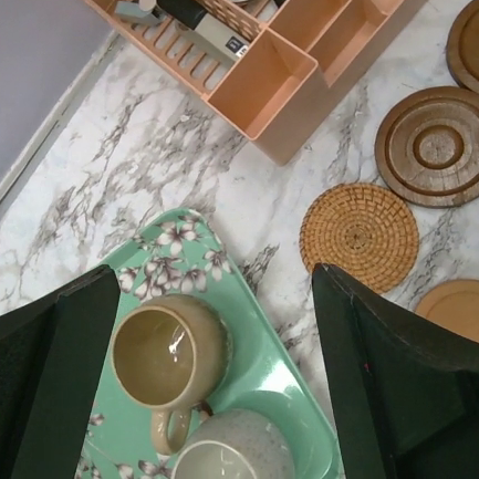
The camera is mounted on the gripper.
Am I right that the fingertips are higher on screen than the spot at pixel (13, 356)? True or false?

True.

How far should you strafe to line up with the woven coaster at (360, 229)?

4.9 inches right.

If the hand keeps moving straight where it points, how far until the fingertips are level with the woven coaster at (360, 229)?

About 6.6 inches.

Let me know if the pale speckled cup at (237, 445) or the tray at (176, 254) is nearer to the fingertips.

The pale speckled cup.

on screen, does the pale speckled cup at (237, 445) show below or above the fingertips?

Below.

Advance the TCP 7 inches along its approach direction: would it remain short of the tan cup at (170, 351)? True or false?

False.

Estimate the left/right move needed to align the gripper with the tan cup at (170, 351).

2.2 inches left.

